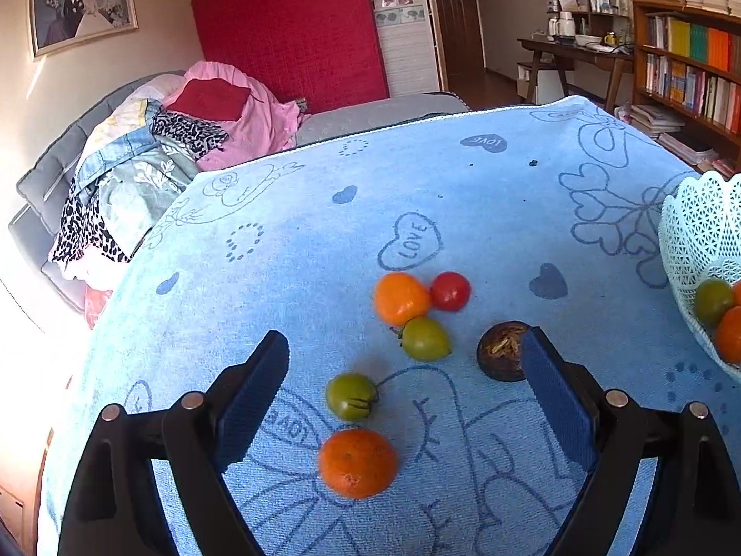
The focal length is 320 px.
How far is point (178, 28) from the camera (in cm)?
196.0
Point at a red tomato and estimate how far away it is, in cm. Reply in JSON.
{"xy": [449, 289], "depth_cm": 21.6}
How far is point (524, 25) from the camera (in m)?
2.97
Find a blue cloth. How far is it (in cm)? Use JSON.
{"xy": [543, 204], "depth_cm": 30.8}
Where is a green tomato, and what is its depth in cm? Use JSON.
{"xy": [350, 394], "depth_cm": 16.2}
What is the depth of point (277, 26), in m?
2.38
